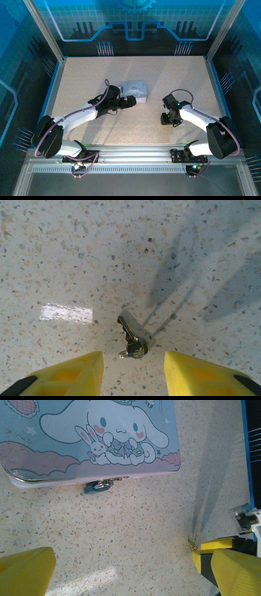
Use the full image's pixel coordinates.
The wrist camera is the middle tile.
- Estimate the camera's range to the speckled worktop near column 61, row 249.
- Close to 8.7 cm.
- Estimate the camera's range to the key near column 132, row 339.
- Close to 9.9 cm.
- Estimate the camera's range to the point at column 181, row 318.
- Close to 9.2 cm.
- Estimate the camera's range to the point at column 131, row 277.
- Close to 8.8 cm.
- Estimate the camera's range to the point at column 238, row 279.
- Close to 8.2 cm.
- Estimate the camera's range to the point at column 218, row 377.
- Close to 6.3 cm.
